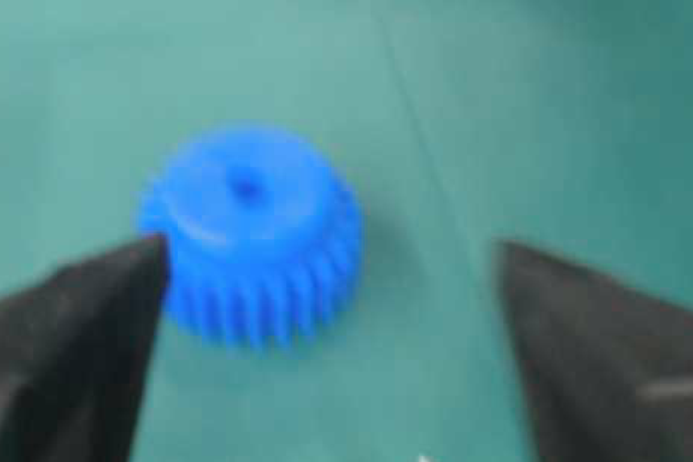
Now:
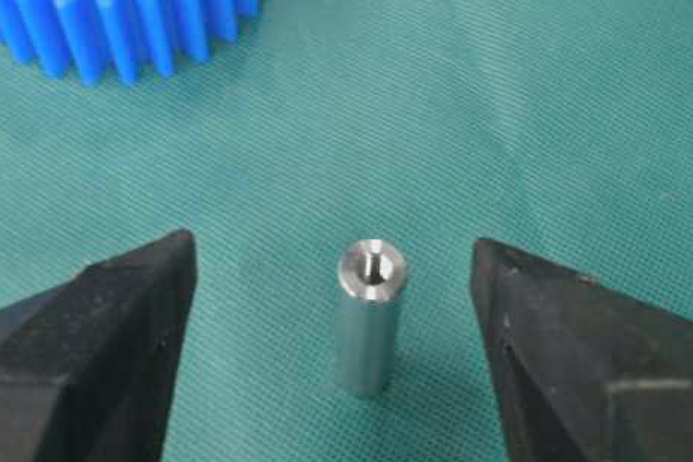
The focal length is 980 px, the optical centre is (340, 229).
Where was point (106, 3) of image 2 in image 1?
[251, 296]
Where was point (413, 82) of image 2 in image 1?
[455, 361]
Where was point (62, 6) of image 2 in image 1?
[223, 297]
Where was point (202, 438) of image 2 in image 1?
out of view
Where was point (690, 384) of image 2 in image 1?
on the gripper
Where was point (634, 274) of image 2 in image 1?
out of view
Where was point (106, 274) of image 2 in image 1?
on the gripper
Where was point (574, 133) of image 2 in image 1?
hidden
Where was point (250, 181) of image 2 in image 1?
[337, 424]
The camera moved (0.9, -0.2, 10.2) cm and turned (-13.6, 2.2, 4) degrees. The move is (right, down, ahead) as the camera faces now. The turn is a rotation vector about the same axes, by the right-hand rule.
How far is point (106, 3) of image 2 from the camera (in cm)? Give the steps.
Same point in image 1: (251, 296)
Lens distortion: small
Corrected for the turn = (251, 296) rotated by (13.6, -2.2, -4) degrees = (208, 69)
Disparity in x = 208 - 106 = 102 px
Pixels from centre = 208 - 340 = -132 px
Depth = (focal length × move right - pixels from centre × move ahead) / disparity = (980 × 0.9 - (-132) × 10.2) / 102 = (882 - (-1346.4)) / 102 = 2228.4 / 102 = 21.8 cm
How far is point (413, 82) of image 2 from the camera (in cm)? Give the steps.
Same point in image 1: (455, 361)
Lens distortion: small
Corrected for the turn = (455, 361) rotated by (13.6, -2.2, -4) degrees = (417, 120)
Disparity in y = 120 - 82 = 38 px
Pixels from centre = 120 - 229 = -109 px
Depth = (focal length × move down - pixels from centre × move ahead) / disparity = (980 × (-0.2) - (-109) × 10.2) / 38 = (-196 - (-1111.8)) / 38 = 915.8 / 38 = 24.1 cm
